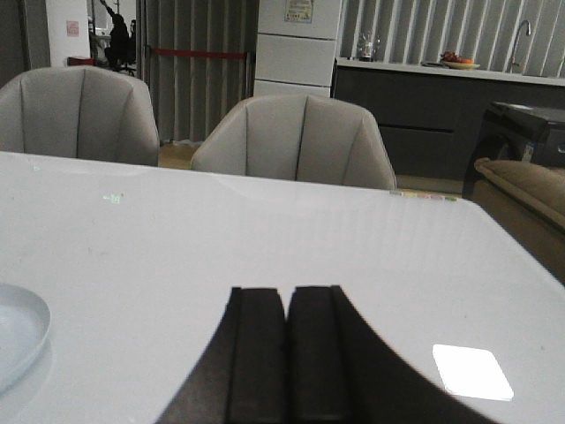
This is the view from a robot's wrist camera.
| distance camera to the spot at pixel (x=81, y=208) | 687 mm |
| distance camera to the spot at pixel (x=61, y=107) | 1199 mm |
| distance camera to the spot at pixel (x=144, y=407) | 336 mm |
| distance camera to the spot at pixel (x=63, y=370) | 366 mm |
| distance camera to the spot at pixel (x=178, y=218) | 684 mm |
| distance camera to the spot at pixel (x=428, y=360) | 418 mm |
